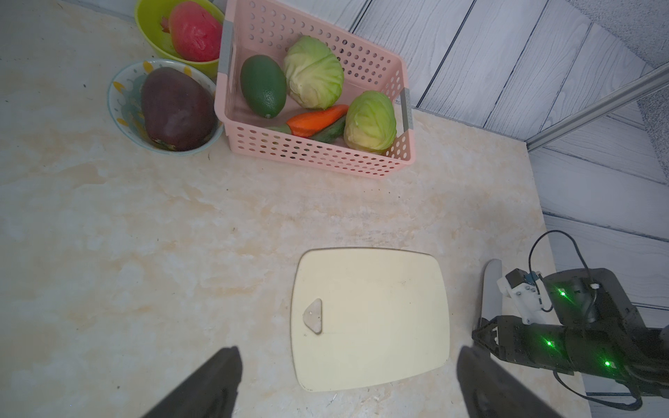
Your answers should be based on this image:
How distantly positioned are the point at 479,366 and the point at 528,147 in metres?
0.85

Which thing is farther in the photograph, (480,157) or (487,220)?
(480,157)

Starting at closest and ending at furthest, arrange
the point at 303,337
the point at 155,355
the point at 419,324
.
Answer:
the point at 155,355
the point at 303,337
the point at 419,324

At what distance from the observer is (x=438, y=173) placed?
1.706 ft

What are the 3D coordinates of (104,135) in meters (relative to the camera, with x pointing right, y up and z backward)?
(-0.296, 0.094, -0.295)

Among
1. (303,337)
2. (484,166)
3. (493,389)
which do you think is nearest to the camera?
(493,389)

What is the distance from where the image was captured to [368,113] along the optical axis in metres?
0.37

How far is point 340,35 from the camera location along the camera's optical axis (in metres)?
0.39

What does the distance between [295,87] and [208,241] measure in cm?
25.0

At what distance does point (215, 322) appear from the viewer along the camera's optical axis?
295 millimetres

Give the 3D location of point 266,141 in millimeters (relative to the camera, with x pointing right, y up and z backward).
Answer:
(-99, 94, -320)

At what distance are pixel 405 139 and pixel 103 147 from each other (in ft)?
1.40

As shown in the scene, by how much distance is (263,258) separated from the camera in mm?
335

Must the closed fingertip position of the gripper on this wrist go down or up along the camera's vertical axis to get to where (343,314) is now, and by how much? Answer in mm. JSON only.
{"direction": "down", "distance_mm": 93}

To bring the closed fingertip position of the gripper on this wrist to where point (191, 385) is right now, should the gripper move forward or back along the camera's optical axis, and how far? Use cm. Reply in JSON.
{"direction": "back", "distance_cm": 2.5}

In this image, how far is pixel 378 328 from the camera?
0.38m

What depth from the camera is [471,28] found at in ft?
1.40

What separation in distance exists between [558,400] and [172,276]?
2.555 ft

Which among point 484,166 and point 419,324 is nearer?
point 419,324

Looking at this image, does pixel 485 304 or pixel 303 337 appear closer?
pixel 303 337

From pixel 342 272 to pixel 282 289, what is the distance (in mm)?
96

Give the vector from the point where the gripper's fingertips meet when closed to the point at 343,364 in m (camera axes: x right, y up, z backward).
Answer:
(0.007, -0.155, -0.248)

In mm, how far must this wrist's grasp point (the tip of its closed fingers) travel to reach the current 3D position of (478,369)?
50

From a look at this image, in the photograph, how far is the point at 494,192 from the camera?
0.58m

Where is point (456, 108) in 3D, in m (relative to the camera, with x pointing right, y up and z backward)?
(0.297, 0.251, -0.591)

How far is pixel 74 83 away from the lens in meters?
0.30
